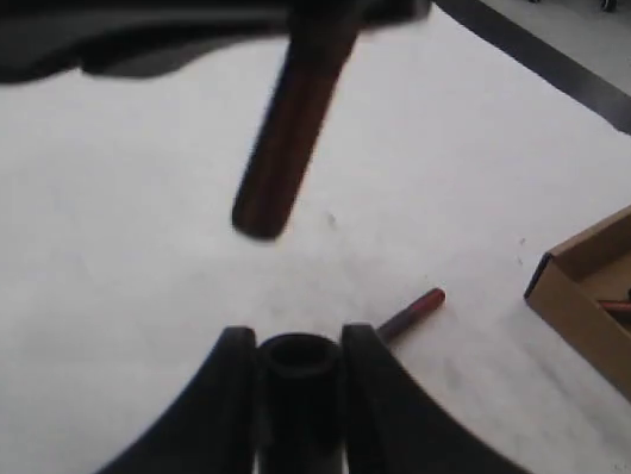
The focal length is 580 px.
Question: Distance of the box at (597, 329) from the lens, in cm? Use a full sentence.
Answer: Looking through the camera, the box at (597, 329) is about 32.8 centimeters away.

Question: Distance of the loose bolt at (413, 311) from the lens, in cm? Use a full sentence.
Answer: From the lens, the loose bolt at (413, 311) is about 34.3 centimeters away.

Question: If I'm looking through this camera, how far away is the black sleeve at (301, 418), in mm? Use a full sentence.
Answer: The black sleeve at (301, 418) is at a depth of 107 millimeters.

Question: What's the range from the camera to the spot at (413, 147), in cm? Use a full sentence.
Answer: The spot at (413, 147) has a depth from the camera of 46.8 centimeters.

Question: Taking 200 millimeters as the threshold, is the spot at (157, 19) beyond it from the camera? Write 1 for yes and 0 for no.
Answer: 0

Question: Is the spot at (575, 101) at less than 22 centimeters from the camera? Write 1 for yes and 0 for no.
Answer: 0

